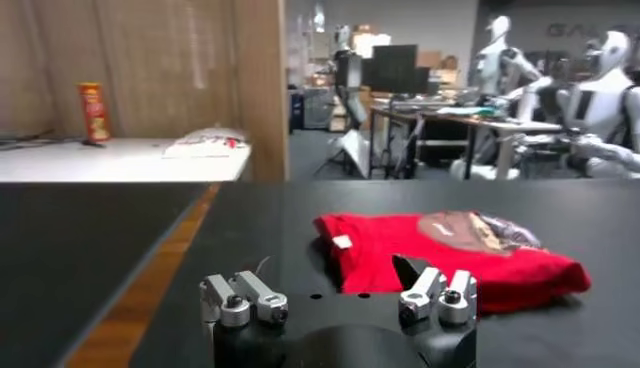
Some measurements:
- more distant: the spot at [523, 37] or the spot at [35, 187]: the spot at [523, 37]
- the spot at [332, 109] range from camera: 6.126 m
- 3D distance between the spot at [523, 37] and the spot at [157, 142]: 7.622 m
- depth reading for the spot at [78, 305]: 0.340 m
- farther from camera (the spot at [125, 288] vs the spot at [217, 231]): the spot at [217, 231]
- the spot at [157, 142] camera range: 1.187 m
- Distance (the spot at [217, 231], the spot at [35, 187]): 0.492 m
